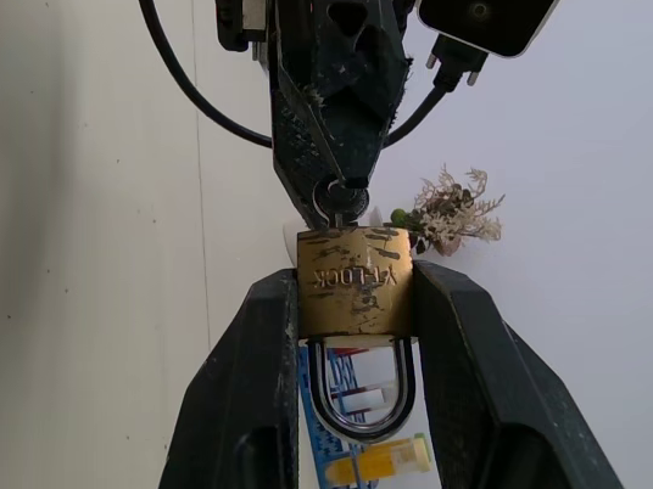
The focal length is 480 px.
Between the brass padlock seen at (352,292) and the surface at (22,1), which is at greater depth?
The surface at (22,1).

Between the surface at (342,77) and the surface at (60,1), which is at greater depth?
The surface at (60,1).

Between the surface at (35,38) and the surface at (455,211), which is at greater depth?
The surface at (455,211).

